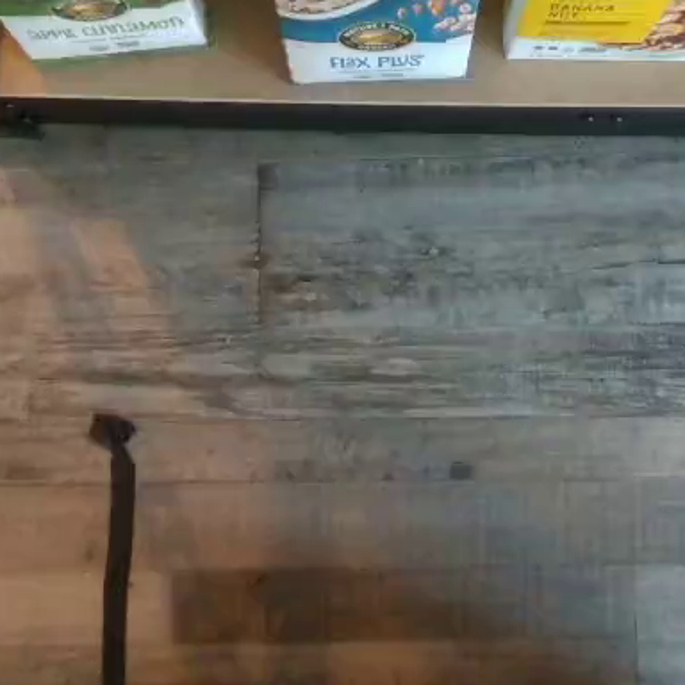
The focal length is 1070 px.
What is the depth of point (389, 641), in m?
0.81
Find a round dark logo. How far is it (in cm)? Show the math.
Pixel: (373, 36)
Opposite edges: (339, 36), (414, 36)
Apparent size = 414 - 339 = 75 px
Real size ≈ 4.8 cm
Depth = focal length * real size / apparent size = 1070 * 4.8 / 75 = 68.5 cm
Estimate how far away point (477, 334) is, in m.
0.83
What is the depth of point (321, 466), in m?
0.82
